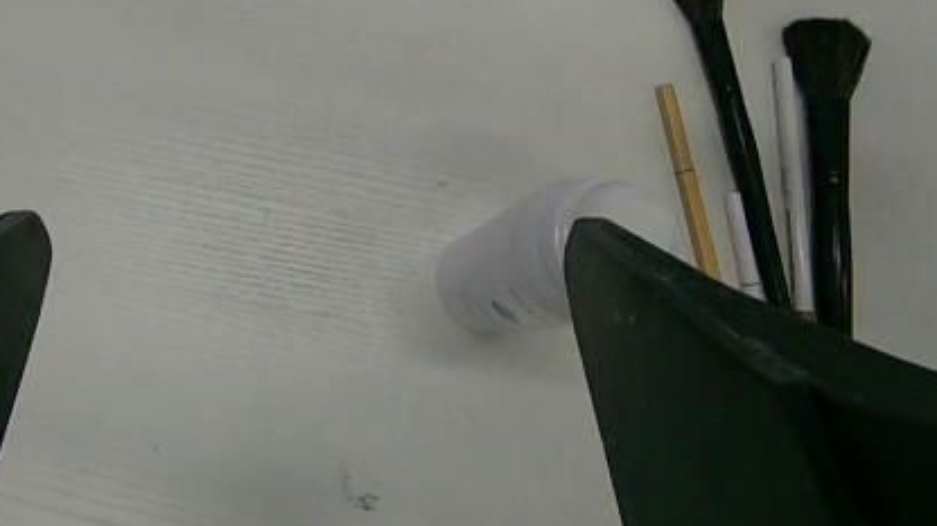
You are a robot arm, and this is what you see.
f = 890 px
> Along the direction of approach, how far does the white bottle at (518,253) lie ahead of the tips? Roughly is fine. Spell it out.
Five centimetres.
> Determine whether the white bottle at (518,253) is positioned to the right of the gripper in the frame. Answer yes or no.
Yes.
